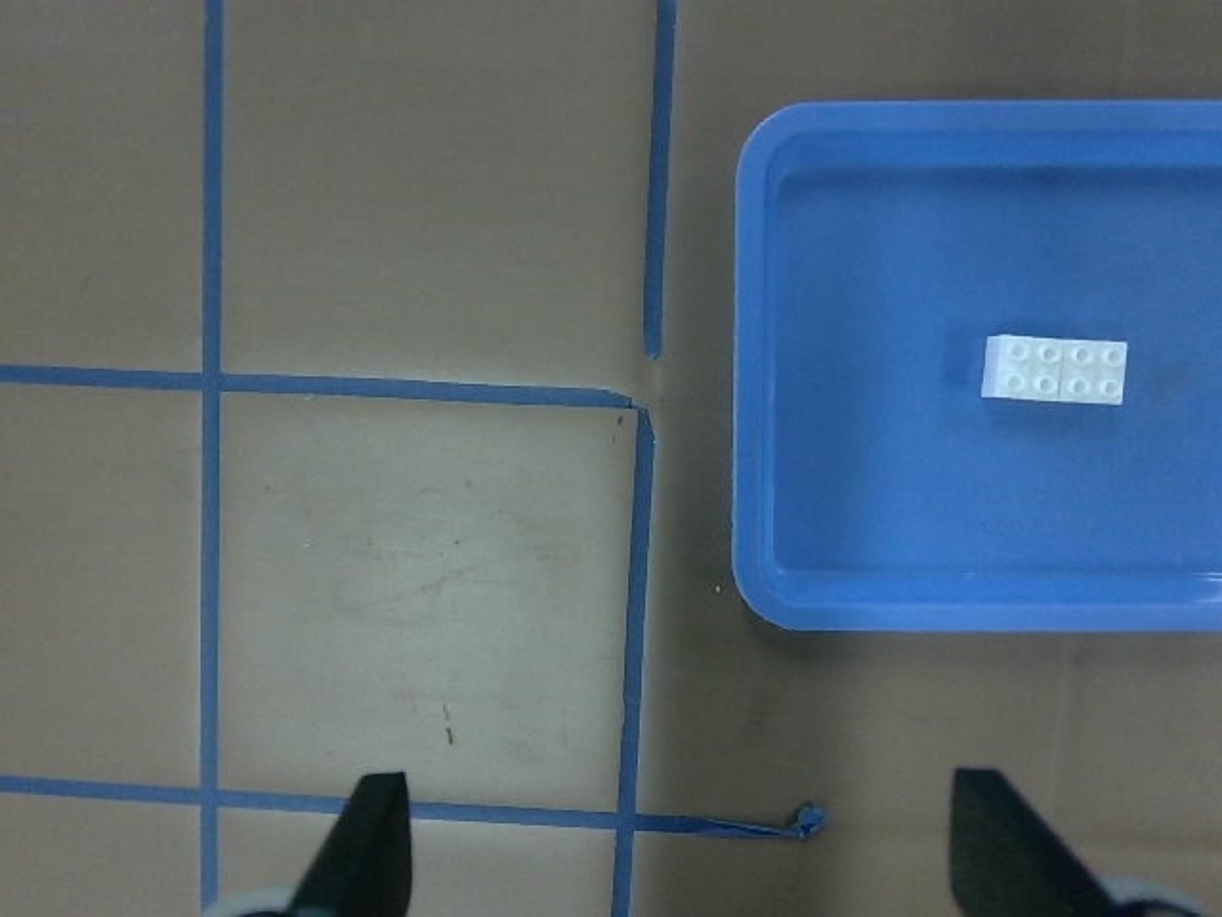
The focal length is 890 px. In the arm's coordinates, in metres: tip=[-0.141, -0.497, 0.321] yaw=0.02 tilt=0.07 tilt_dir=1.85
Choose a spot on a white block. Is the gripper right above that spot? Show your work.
White block: at (1024, 367)
Spot straight below the gripper: (654, 537)
Error right in the picture ≈ 0.191 m
Error up in the picture ≈ 0.087 m
Picture right, in the arm's axes = (cos(yaw), sin(yaw)) = (cos(0.02), sin(0.02)) = (1.000, 0.020)
Picture up, in the arm's axes = (-sin(yaw), cos(yaw)) = (-0.020, 1.000)
Move = error right × picture right + error up × picture up = 0.191 × (1.000, 0.020) + 0.087 × (-0.020, 1.000) = (0.189, 0.091) m
Target = tip + move = (-0.141, -0.497) + (0.189, 0.091) = (0.048, -0.406) m
Distance to move = √(0.189² + 0.091²) = 0.210 m
Lined up (within 0.02 m)? 0.210 ≥ 0.02, so no
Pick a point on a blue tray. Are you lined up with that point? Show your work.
Blue tray: at (909, 230)
Spot straight below the gripper: (654, 537)
Error right in the picture ≈ 0.138 m
Error up in the picture ≈ 0.161 m
Picture right, in the arm's axes = (cos(yaw), sin(yaw)) = (cos(0.02), sin(0.02)) = (1.000, 0.020)
Picture up, in the arm's axes = (-sin(yaw), cos(yaw)) = (-0.020, 1.000)
Move = error right × picture right + error up × picture up = 0.138 × (1.000, 0.020) + 0.161 × (-0.020, 1.000) = (0.135, 0.164) m
Target = tip + move = (-0.141, -0.497) + (0.135, 0.164) = (-0.006, -0.333) m
Distance to move = √(0.135² + 0.164²) = 0.212 m
Lined up (within 0.02 m)? 0.212 ≥ 0.02, so no
